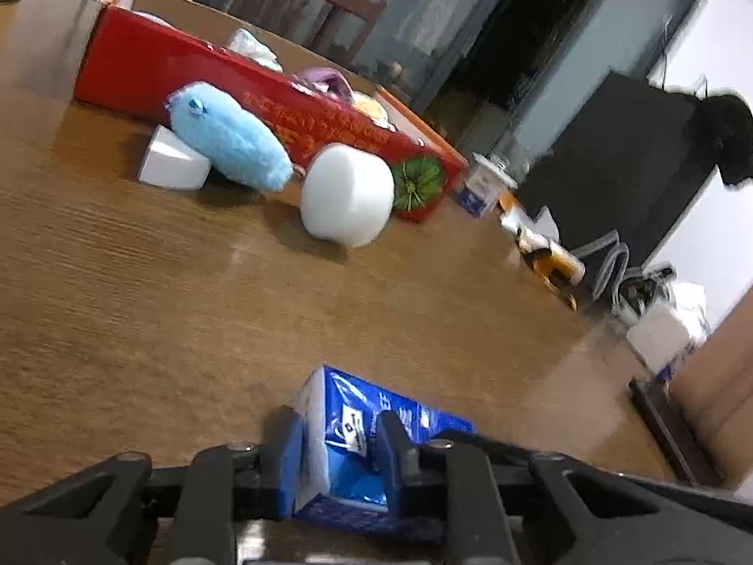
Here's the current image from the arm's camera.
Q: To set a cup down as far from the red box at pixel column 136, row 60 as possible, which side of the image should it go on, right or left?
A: Right.
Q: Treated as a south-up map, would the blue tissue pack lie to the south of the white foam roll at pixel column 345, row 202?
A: No.
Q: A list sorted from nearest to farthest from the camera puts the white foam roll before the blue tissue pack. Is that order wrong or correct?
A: Wrong.
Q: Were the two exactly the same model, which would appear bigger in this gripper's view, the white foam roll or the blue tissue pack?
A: The blue tissue pack.
